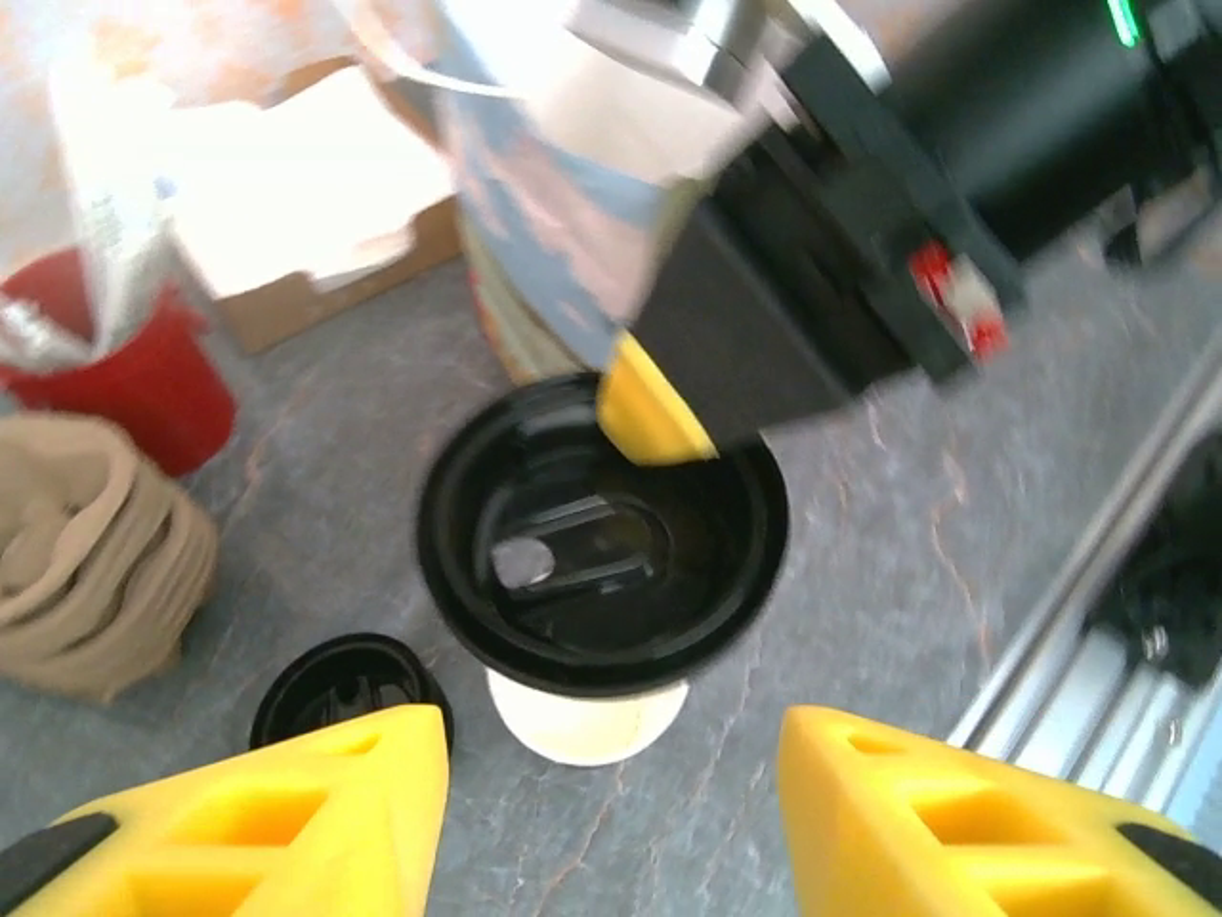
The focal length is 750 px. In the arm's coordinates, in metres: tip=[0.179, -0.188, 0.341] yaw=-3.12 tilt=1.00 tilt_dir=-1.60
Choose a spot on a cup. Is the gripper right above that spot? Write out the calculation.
Cup: at (585, 719)
Spot straight below the gripper: (578, 871)
Error right in the image ≈ 0.000 m
Error up in the image ≈ 0.049 m
Image right, in the arm's axes = (cos(yaw), sin(yaw)) = (cos(-3.12), sin(-3.12)) = (-1.000, -0.022)
Image up, in the arm's axes = (-sin(yaw), cos(yaw)) = (0.022, -1.000)
Move = error right * image right + error up * image up = 0.000 * (-1.000, -0.022) + 0.049 * (0.022, -1.000) = (0.001, -0.049) m
Target = tip + move = (0.179, -0.188) + (0.001, -0.049) = (0.180, -0.237) m
Distance to move = sqrt(0.001^2 + (-0.049)^2) = 0.049 m
Lined up (within 0.02 m)? 0.049 >= 0.02, so no
